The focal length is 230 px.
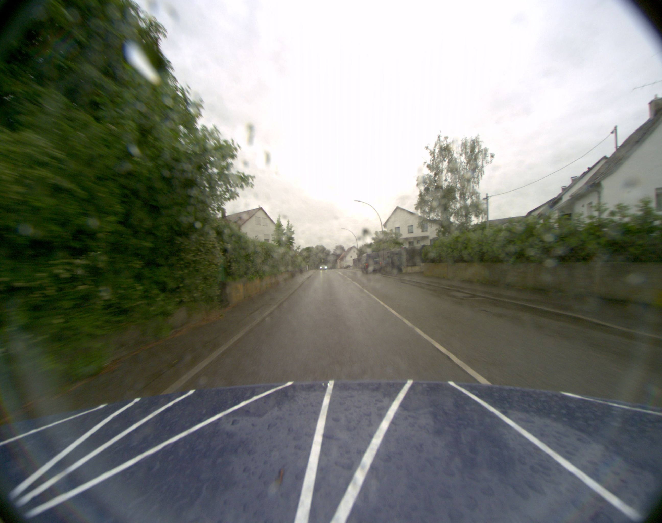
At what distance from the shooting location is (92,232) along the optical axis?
2949 millimetres

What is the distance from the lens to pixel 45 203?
311 cm

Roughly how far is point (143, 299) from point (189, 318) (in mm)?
1269

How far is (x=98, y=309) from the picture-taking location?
11.4 ft

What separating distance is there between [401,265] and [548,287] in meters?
17.4

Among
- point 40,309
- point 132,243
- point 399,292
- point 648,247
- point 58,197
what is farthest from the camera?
point 399,292

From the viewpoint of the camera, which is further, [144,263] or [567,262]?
[567,262]

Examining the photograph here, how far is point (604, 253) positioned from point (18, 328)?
11.8 metres

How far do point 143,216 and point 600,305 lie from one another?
11.8 m

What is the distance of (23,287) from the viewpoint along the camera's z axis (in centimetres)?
272

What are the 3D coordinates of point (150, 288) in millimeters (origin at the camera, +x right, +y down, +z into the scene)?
(-3659, 482, 4669)

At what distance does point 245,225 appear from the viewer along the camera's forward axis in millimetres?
33600

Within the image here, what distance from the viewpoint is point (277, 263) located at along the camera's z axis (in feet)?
53.3

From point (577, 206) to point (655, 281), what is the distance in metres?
16.9

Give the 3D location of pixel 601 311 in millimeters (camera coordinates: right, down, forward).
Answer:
(7253, 1270, 6266)

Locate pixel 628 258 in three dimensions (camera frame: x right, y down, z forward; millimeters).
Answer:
(7756, -146, 6091)

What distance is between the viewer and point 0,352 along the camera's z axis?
241cm

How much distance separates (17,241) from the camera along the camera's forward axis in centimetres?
261

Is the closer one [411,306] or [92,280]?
[92,280]

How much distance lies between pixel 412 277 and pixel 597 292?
46.9 feet

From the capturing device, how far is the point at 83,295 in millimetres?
3397

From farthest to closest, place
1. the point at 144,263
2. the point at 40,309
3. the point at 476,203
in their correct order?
1. the point at 476,203
2. the point at 144,263
3. the point at 40,309

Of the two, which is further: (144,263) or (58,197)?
(144,263)
